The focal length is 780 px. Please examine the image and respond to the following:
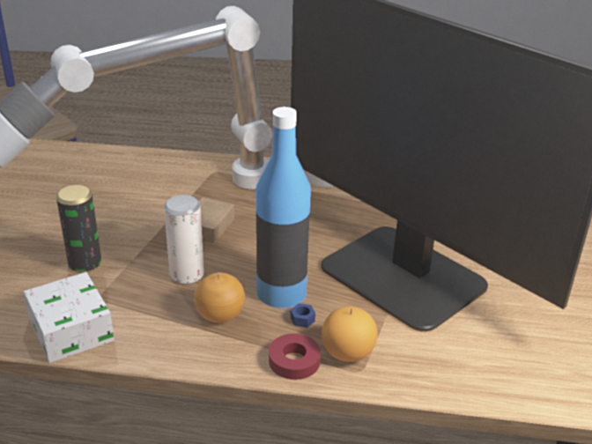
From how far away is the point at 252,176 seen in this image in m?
1.409

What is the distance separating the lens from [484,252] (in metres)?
1.074

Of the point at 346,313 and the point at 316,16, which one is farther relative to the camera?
the point at 316,16

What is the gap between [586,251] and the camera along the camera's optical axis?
129.3 cm

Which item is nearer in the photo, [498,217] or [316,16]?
[498,217]

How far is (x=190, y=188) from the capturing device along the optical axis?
142.7cm

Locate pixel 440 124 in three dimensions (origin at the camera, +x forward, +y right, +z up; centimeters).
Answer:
(104.5, 19.3, 13.0)

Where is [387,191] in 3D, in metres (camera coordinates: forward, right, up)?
(1.169, 0.136, 0.045)

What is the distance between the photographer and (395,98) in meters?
1.087

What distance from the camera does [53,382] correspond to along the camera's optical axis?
1.999 metres

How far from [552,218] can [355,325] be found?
11.10 inches

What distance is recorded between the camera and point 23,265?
1.224 meters

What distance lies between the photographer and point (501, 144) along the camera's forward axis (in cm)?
98.6

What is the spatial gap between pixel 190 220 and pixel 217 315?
146mm

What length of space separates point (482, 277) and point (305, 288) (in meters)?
0.278

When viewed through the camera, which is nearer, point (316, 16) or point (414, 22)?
point (414, 22)

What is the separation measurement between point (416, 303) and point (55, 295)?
519 millimetres

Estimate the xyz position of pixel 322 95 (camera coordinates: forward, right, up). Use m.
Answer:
(1.193, 0.041, 0.193)

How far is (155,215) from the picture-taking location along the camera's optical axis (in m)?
1.351

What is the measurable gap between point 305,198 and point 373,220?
1.030ft

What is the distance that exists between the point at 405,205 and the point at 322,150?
173mm
